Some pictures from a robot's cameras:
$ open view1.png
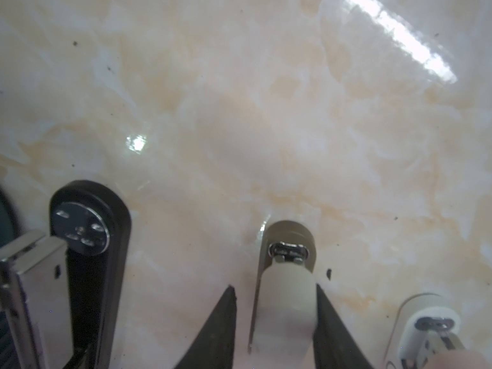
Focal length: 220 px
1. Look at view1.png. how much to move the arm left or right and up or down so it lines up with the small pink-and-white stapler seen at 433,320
right by 0.084m and down by 0.024m
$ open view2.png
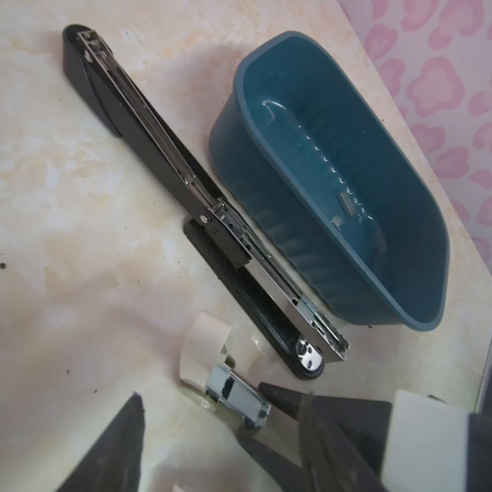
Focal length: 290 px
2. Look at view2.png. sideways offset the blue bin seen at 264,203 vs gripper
right by 0.036m
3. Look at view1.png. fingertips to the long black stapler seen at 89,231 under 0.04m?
no
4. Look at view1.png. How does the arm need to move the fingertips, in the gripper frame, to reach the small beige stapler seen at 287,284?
right by 0.006m, up by 0.022m and back by 0.010m
